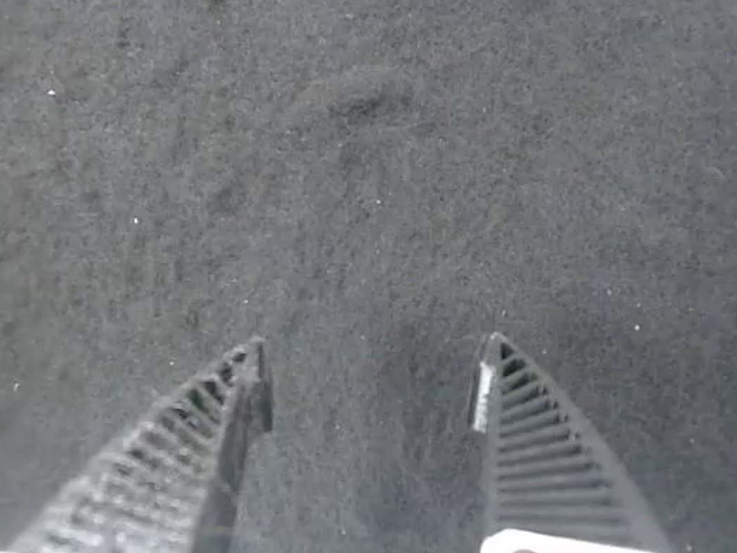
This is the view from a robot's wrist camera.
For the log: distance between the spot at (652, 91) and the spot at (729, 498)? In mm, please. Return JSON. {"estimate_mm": 99}
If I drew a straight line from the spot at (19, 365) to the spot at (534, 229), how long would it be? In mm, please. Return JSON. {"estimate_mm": 137}
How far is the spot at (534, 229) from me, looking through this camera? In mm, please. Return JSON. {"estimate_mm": 163}
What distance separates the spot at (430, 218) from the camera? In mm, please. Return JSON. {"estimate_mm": 165}
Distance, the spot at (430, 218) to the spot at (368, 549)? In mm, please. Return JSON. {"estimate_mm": 81}
